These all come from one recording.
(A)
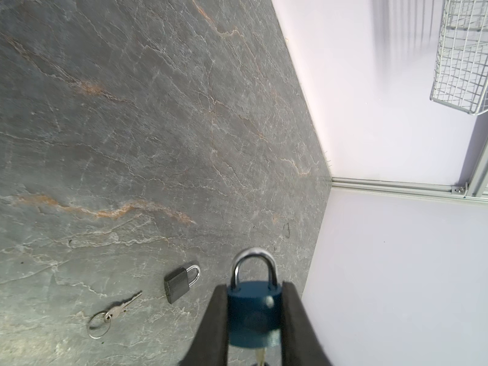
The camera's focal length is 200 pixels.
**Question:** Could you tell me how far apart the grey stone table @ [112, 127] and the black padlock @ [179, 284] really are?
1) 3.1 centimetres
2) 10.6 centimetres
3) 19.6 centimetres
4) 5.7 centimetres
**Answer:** 3)

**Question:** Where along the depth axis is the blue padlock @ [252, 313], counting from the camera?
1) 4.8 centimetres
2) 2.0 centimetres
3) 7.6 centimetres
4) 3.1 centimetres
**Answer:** 3)

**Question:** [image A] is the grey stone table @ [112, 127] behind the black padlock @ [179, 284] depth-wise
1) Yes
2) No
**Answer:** 2)

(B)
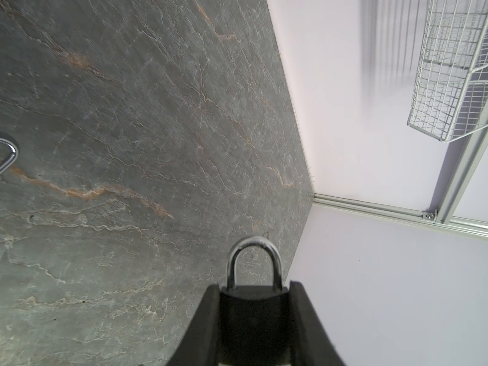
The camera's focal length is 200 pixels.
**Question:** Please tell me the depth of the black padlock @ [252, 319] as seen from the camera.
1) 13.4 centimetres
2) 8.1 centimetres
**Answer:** 2)

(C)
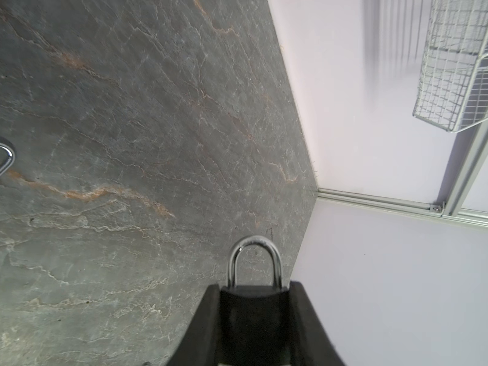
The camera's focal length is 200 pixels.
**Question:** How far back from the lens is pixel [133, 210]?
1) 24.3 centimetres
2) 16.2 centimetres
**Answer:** 1)

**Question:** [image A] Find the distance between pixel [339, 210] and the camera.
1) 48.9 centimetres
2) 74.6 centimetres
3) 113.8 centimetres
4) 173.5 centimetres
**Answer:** 2)

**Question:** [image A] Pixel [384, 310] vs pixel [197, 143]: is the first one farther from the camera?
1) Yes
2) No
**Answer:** 1)

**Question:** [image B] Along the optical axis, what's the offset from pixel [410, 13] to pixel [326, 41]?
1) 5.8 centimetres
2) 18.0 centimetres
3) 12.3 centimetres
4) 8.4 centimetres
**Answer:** 4)

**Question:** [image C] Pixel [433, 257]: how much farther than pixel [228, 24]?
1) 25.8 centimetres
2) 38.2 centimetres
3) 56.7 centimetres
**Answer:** 1)

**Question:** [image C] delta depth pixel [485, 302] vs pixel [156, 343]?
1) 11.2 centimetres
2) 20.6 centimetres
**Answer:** 2)

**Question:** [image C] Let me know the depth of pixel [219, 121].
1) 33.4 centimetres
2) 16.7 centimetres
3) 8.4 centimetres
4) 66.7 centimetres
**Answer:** 1)

